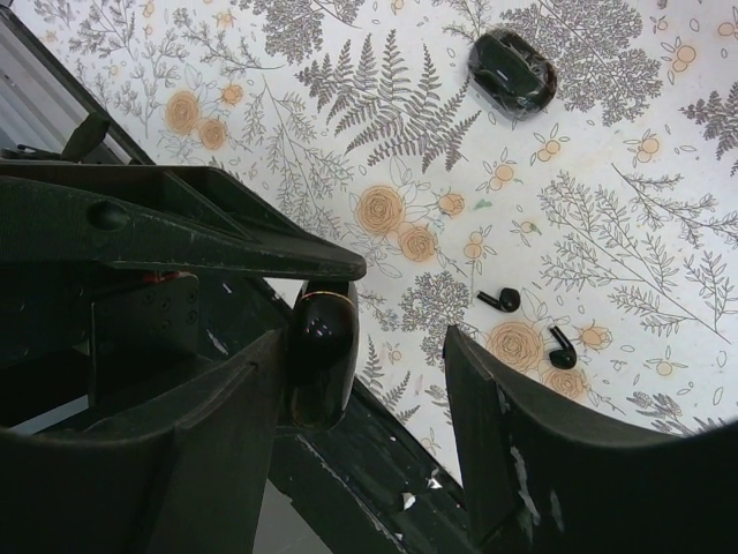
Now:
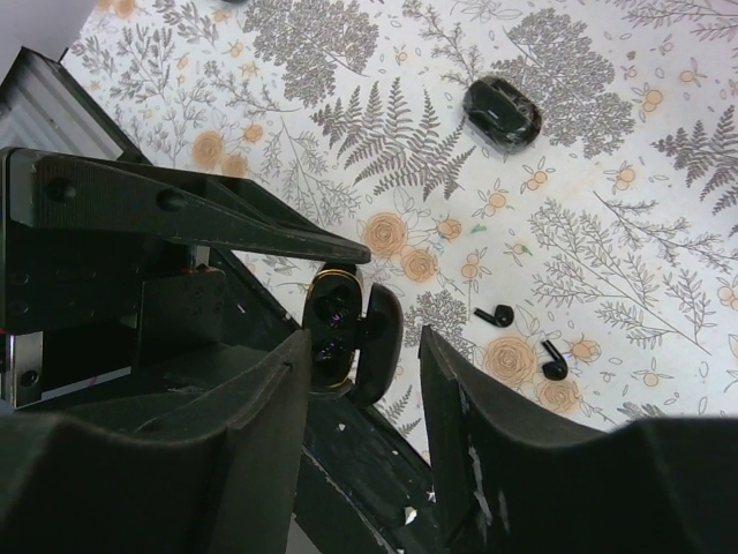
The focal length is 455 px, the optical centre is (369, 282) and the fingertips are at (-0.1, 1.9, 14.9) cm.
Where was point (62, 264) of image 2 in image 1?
out of view
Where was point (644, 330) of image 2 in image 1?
[659, 317]
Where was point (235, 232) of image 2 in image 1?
[196, 250]
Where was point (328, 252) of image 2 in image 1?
[313, 268]
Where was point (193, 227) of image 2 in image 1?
[140, 248]
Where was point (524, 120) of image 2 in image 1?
[537, 82]
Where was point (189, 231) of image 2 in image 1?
[135, 252]
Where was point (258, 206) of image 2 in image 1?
[230, 203]
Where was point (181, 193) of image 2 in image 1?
[120, 205]
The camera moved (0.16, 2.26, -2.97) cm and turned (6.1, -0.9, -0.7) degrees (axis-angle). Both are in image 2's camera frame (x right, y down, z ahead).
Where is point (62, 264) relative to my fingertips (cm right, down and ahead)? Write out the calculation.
Same point in image 1: out of view, so can't triangulate
Depth: about 15.6 cm
Right of the camera: about -10.7 cm
Down from the camera: about -0.6 cm
From the fingertips = (right, down, depth) - fingertips = (-10.7, -0.6, 15.6) - (-0.1, 1.9, 14.9) = (-10.6, -2.5, 0.7) cm
Between the fingers? no
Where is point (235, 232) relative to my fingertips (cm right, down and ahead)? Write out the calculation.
Same point in image 1: (196, 250)
Lens distortion: small
Corrected for the turn = (196, 250) rotated by (-6.1, 0.9, 0.7) degrees = (205, 296)
Shift in y = 296 - 232 = 64 px
Pixels from centre = 296 - 282 = 14 px
Depth = (focal length * move down - pixels from centre * move ahead) / shift = (455 * 2.26 - 14 * (-2.97)) / 64 = (1028.3 - (-41.58)) / 64 = 1069.88 / 64 = 16.7 cm
Right of the camera = (x - centre x) * depth / focal length = (235 - 369) * 16.7 / 455 = -4.9 cm
Down from the camera = (y - centre y) * depth / focal length = (232 - 282) * 16.7 / 455 = -1.8 cm
From the fingertips = (right, down, depth) - fingertips = (-4.9, -1.8, 16.7) - (-0.1, 1.9, 14.9) = (-4.8, -3.7, 1.8) cm
Between the fingers? no
